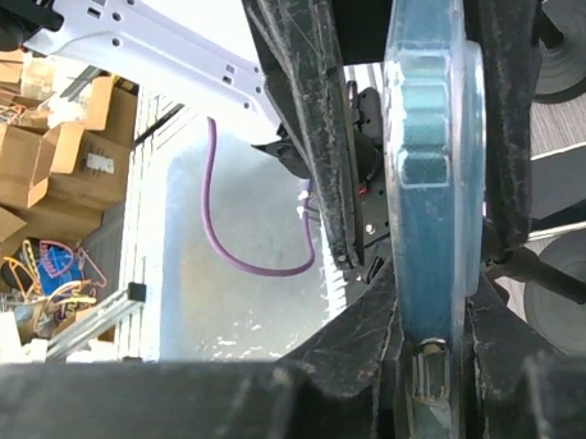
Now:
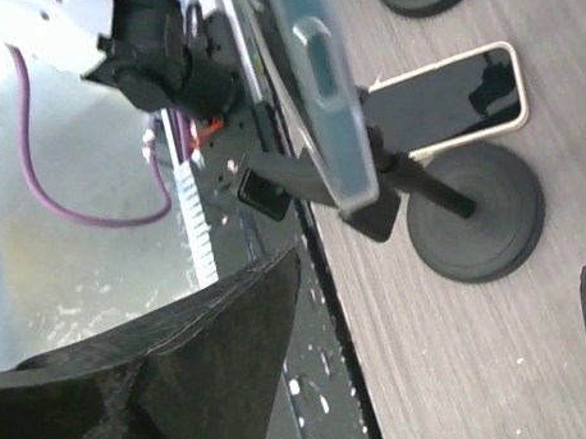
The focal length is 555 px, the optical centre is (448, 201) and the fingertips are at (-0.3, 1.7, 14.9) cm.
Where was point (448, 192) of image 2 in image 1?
[563, 278]
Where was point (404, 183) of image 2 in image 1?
[519, 272]
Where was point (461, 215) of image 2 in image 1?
[576, 301]
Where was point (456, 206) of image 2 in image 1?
[571, 292]
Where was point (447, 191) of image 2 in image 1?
[562, 277]
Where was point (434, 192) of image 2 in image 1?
[548, 279]
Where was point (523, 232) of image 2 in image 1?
out of view
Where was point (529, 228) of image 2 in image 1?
out of view
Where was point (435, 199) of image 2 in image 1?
[550, 285]
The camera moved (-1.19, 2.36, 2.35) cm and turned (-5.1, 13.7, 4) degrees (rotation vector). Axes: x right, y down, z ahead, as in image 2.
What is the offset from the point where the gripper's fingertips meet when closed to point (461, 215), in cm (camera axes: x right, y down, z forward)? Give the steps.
Same point in image 1: (576, 301)
Lens distortion: small
Without the rotation = (576, 301) rotated by (5.1, -13.7, -4) degrees = (445, 244)
Parallax in y = 244 − 215 = 29 px
Pixels from centre = 244 − 201 = 43 px
Depth = (focal length × move down − pixels from centre × move ahead) / parallax = (555 × 2.36 − 43 × 2.35) / 29 = (1309.8 − 101.05) / 29 = 1208.75 / 29 = 41.7 cm
Right of the camera = (x − centre x) × depth / focal length = (461 − 448) × 41.7 / 555 = 1.0 cm
Down from the camera = (y − centre y) × depth / focal length = (215 − 201) × 41.7 / 555 = 1.1 cm
Offset = (right, down, depth) − fingertips = (1.0, 1.1, 41.7) − (-0.3, 1.7, 14.9) = (1.3, -0.6, 26.8) cm
Between the fingers? no
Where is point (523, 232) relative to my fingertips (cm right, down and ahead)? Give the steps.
Same point in image 1: out of view, so can't triangulate
Depth ≈ 41.1 cm
Right of the camera = (x − centre x) × depth / focal length = (523 − 448) × 41.1 / 555 = 5.6 cm
Down from the camera = (y − centre y) × depth / focal length = (232 − 201) × 41.1 / 555 = 2.3 cm
Offset = (right, down, depth) − fingertips = (5.6, 2.3, 41.1) − (-0.3, 1.7, 14.9) = (5.9, 0.6, 26.2) cm
Between the fingers? no
